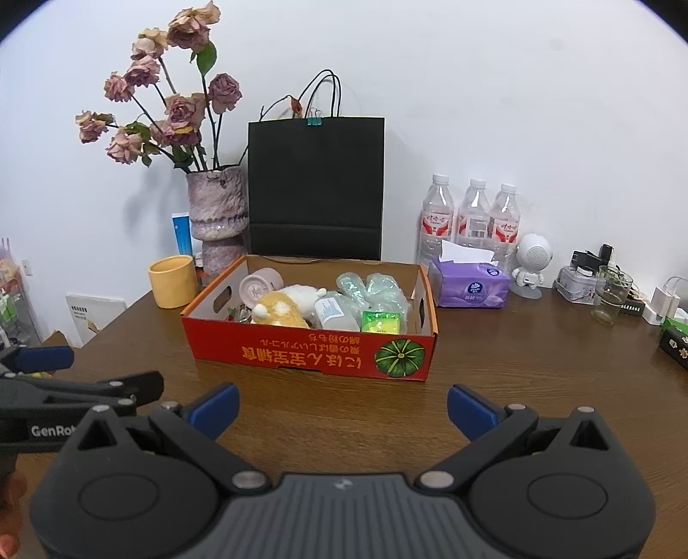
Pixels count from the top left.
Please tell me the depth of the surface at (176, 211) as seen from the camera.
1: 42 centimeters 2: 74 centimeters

2

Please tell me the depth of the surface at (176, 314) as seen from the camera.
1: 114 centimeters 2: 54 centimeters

2

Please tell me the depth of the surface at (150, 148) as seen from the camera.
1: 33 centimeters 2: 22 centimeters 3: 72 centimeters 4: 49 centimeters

4

